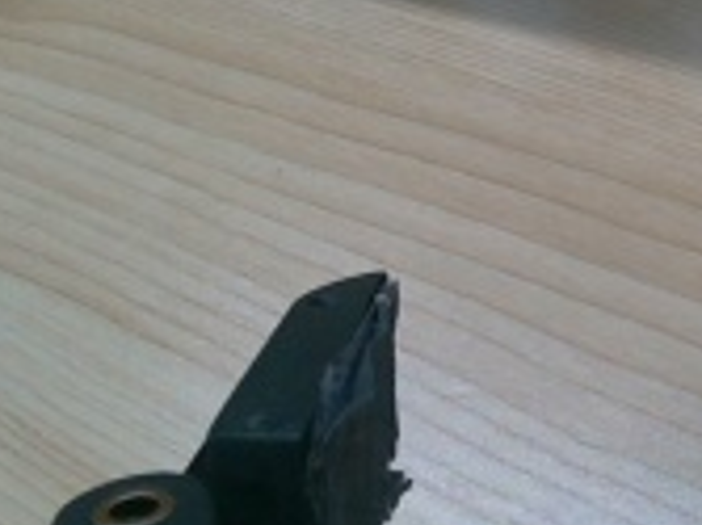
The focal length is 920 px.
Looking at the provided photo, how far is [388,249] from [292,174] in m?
0.036

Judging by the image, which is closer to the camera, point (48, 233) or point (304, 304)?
point (304, 304)

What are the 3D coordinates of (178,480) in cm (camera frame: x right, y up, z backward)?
(-1.3, -1.7, -7.4)

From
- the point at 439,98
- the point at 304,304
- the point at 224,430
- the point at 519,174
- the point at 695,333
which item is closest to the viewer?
the point at 224,430

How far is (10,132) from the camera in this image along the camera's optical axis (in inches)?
10.14

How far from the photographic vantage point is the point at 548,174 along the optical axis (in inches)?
7.60

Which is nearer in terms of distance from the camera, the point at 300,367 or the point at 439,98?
the point at 300,367

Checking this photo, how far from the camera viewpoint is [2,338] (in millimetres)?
211

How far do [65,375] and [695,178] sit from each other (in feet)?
0.444

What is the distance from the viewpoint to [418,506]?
15.5cm

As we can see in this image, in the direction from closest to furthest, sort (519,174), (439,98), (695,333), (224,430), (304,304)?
1. (224,430)
2. (304,304)
3. (695,333)
4. (519,174)
5. (439,98)

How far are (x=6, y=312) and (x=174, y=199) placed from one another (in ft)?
0.141

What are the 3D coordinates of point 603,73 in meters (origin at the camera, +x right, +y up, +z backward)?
(0.059, 0.044, -0.207)

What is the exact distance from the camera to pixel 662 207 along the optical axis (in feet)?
0.584

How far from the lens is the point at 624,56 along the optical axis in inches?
8.23

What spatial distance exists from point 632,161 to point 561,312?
4.1cm

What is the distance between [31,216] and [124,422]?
71 millimetres

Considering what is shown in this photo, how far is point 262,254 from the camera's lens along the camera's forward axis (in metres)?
0.203

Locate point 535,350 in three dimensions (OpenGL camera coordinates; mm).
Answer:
(35, -16, -167)

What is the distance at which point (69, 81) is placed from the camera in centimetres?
26.5

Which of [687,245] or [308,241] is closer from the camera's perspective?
[687,245]

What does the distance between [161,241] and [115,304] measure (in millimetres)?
18

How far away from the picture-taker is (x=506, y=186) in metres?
0.194
